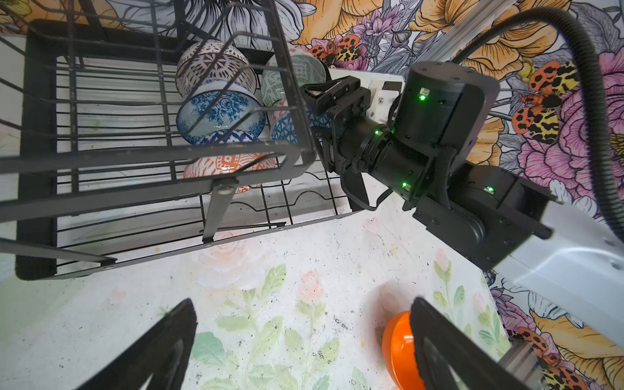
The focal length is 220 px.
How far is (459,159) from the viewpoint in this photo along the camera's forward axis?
0.182m

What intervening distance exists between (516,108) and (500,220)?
516mm

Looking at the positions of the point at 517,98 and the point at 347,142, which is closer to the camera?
the point at 347,142

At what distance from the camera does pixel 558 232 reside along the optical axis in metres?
0.154

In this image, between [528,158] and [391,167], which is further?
[528,158]

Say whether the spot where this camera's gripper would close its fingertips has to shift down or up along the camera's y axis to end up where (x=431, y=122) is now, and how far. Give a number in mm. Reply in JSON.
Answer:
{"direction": "up", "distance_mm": 101}

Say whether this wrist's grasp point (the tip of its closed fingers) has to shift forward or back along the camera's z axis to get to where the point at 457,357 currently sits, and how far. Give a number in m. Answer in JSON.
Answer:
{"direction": "back", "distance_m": 0.023}

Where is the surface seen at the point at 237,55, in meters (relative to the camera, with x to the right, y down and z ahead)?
(-0.090, -0.168, 0.296)

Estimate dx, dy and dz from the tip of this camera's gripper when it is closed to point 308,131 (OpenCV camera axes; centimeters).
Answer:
(0.3, -8.3, 4.0)

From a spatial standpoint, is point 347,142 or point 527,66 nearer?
point 347,142

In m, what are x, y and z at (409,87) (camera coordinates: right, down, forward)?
(0.086, -0.077, 0.179)

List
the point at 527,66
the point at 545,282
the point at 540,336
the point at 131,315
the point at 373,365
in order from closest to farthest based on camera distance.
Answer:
the point at 545,282 < the point at 131,315 < the point at 373,365 < the point at 527,66 < the point at 540,336

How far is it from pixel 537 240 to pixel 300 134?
0.593ft

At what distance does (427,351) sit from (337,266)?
312 millimetres

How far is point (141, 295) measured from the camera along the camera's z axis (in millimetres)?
273

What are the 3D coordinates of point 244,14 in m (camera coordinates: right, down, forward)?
(-0.103, -0.283, 0.382)

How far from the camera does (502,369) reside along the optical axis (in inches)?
2.40

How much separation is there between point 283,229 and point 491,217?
0.884 ft

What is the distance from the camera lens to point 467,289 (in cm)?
50.5

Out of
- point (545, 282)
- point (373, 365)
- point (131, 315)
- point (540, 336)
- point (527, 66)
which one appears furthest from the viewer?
point (540, 336)

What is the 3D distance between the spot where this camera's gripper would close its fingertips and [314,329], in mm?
296

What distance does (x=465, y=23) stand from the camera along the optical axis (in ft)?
1.772

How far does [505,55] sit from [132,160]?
2.402 ft

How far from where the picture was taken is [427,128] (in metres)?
0.182

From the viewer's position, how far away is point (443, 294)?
1.549 ft

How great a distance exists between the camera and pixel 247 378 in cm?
29.2

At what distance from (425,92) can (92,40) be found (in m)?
0.406
